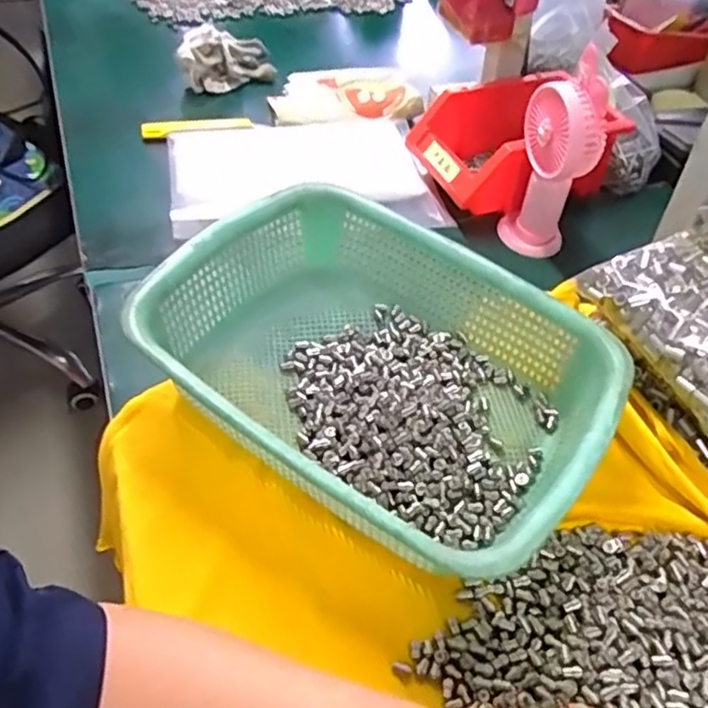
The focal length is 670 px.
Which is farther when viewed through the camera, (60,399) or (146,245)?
(60,399)

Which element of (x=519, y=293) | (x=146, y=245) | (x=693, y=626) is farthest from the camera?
(x=146, y=245)

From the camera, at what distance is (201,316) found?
0.490 m

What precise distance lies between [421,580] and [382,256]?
253mm

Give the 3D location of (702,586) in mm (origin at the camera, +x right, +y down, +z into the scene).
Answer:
(210, 141, 393)

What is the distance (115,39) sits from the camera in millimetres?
1011

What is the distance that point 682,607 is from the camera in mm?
381

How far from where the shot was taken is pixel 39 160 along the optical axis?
3.955 ft

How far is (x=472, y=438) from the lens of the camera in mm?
448

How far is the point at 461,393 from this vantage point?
0.474 m

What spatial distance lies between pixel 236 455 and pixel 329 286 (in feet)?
0.548

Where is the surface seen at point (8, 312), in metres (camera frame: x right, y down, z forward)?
(-0.764, -0.091, 1.536)

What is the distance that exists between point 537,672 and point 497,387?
20.1cm

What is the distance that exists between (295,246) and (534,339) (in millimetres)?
201

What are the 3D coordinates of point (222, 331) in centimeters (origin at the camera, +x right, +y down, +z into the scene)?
(-9.7, -1.6, 50.6)

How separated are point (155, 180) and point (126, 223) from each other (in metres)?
0.075

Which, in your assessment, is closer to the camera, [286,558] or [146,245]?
[286,558]

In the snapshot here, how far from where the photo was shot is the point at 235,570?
403 mm

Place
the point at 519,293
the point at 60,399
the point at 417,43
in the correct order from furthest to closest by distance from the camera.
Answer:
the point at 60,399
the point at 417,43
the point at 519,293

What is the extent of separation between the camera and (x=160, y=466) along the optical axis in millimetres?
447

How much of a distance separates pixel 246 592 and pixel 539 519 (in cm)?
17.5

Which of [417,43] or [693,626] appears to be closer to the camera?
[693,626]

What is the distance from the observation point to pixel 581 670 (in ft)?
1.154
